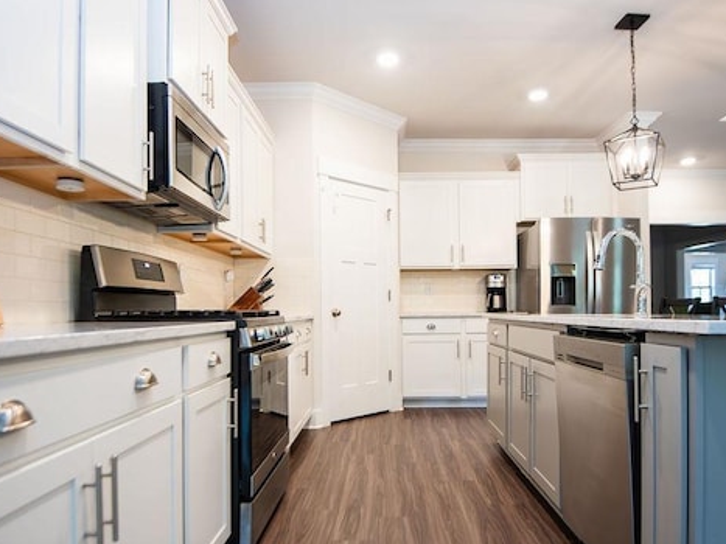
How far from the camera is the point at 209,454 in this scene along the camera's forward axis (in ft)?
5.12

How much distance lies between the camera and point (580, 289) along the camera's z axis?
414cm

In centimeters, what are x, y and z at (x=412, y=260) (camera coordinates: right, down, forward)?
(51, -11, 463)

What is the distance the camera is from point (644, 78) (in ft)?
11.8

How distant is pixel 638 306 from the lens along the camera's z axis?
2.02 meters

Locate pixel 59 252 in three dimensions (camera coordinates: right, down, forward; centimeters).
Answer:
(-106, -6, 177)

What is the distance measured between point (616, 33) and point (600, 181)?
70.5 inches

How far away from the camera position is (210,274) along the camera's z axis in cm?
328

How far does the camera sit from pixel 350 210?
4.04 meters

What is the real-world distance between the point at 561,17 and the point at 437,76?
1012mm

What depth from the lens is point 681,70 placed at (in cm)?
347

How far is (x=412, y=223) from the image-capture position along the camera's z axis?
4642 mm

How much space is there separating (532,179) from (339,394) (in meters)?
2.78

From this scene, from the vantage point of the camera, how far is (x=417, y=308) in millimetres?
4913

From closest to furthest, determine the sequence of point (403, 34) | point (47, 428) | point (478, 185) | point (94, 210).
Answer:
1. point (47, 428)
2. point (94, 210)
3. point (403, 34)
4. point (478, 185)

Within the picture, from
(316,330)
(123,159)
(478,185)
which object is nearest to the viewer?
(123,159)

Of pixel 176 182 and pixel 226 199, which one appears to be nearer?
pixel 176 182

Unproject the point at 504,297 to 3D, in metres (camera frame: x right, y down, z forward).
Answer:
(1.46, 0.27, 4.72)

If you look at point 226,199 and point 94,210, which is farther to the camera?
point 226,199

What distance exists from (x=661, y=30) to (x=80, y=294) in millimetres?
3600

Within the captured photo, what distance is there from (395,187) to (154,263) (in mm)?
2573

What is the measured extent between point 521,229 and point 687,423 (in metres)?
3.82

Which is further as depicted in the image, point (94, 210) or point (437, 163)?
point (437, 163)
